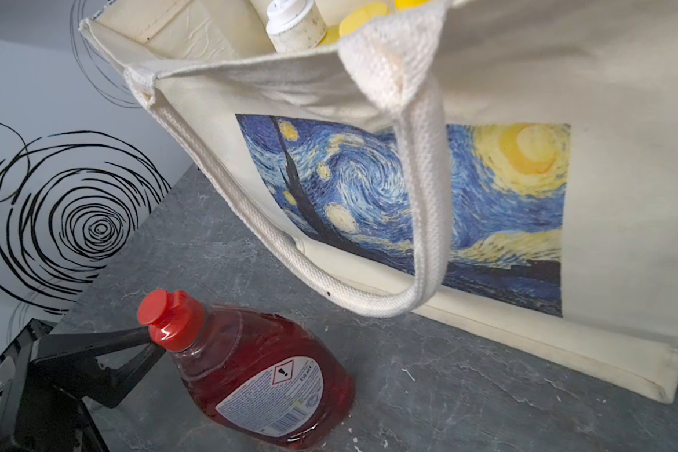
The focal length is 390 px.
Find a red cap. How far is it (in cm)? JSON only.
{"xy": [172, 314], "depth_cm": 21.0}
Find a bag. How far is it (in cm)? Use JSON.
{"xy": [528, 167], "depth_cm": 17.8}
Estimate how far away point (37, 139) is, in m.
0.62
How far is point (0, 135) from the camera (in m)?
0.59
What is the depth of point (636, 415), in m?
0.26
